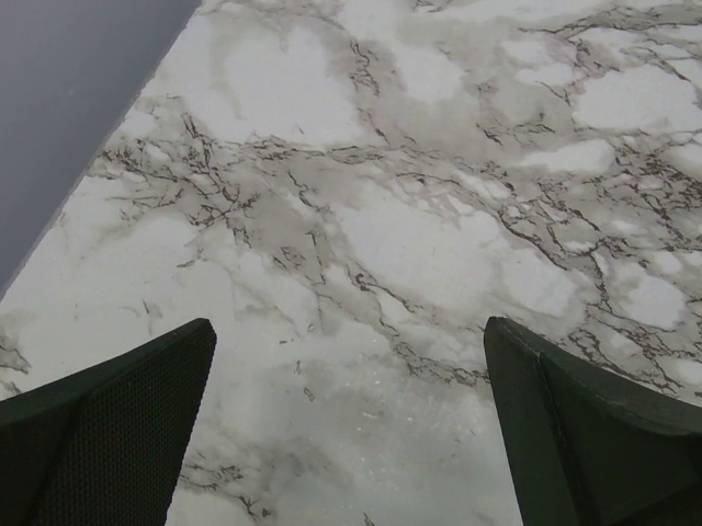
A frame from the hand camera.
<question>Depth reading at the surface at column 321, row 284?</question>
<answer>0.217 m</answer>
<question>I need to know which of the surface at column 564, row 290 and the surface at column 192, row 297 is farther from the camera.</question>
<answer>the surface at column 192, row 297</answer>
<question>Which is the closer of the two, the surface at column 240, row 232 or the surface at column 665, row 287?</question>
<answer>the surface at column 665, row 287</answer>
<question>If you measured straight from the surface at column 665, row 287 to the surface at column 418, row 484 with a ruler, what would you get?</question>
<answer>0.125 m</answer>
